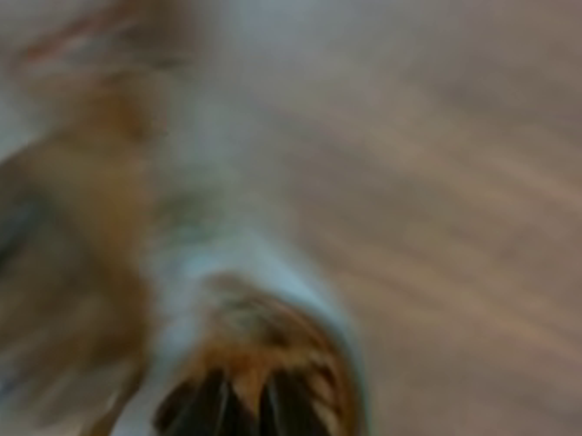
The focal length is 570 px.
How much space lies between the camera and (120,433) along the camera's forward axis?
0.428 ft

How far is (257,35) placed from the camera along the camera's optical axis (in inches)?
4.48

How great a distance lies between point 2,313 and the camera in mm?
118

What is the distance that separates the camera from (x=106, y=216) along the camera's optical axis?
0.12 meters

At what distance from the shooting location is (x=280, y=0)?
0.11 metres

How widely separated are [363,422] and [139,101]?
0.10 meters

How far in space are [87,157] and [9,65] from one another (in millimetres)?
23

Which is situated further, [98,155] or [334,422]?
[334,422]

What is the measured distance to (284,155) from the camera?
12.3 cm

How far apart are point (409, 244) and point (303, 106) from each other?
43mm

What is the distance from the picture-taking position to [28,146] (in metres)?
0.11

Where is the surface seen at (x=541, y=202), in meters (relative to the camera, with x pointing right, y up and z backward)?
(0.061, 0.004, -0.144)

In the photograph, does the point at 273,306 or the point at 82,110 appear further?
the point at 273,306

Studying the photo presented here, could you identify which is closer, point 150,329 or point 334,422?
point 150,329

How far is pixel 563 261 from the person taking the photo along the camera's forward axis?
152 mm

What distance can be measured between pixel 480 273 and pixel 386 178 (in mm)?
37

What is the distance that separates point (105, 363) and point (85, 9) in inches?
3.03

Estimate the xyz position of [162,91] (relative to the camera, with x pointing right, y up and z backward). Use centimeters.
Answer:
(-2.7, 2.6, -11.3)

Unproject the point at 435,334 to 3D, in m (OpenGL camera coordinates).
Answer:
(0.036, -0.030, -0.149)

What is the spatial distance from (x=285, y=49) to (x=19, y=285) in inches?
2.98

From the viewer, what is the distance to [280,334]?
0.14m
